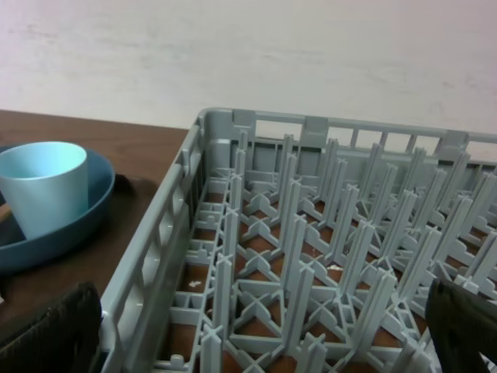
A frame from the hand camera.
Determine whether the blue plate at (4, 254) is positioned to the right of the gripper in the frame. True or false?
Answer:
false
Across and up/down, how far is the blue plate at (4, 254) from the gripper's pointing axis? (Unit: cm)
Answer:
19.9 to the left / 8.8 down
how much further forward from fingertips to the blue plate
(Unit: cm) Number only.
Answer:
14.3
